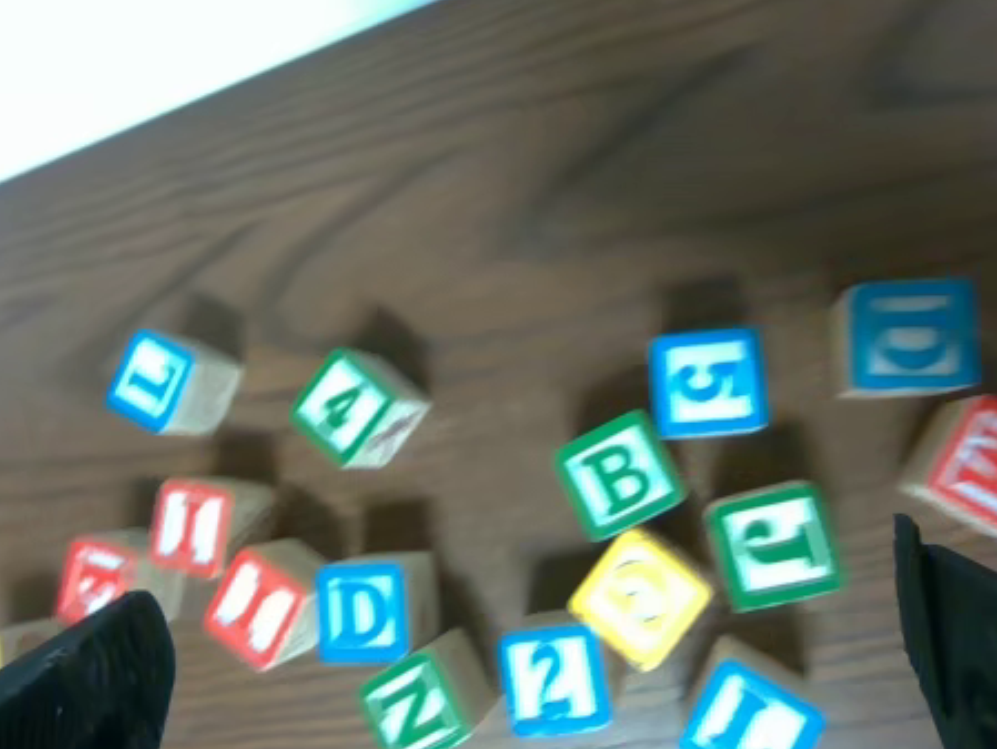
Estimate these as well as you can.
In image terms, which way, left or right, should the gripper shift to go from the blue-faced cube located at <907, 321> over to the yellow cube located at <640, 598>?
Left.
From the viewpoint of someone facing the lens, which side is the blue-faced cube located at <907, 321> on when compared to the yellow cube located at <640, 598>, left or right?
Left.
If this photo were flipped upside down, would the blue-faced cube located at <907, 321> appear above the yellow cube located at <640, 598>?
No.
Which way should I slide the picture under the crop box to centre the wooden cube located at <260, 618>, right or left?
Right.
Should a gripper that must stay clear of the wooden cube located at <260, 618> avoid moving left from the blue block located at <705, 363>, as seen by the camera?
Yes.
